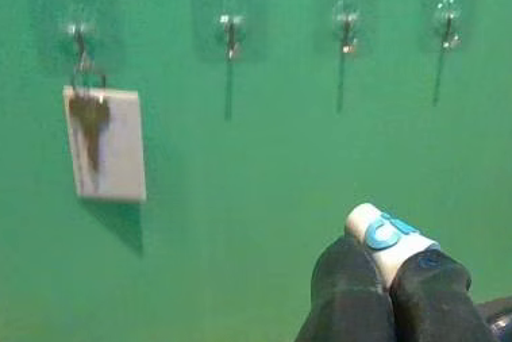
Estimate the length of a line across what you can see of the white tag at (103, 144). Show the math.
Real size ≈ 4.8 cm
Edges: (69, 146), (142, 142)
Apparent size = √((142 - 69)² + (146 - 142)²) = 73 px
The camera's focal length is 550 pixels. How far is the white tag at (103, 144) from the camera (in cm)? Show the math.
Distance = focal length · real size / apparent size = 550 · 4.8 / 73 = 36.2 cm
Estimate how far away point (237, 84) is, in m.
0.407
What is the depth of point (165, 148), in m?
0.405
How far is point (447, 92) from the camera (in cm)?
49.0
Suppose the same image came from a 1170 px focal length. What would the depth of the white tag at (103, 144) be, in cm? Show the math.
Distance = focal length · real size / apparent size = 1170 · 4.8 / 73 = 76.9 cm
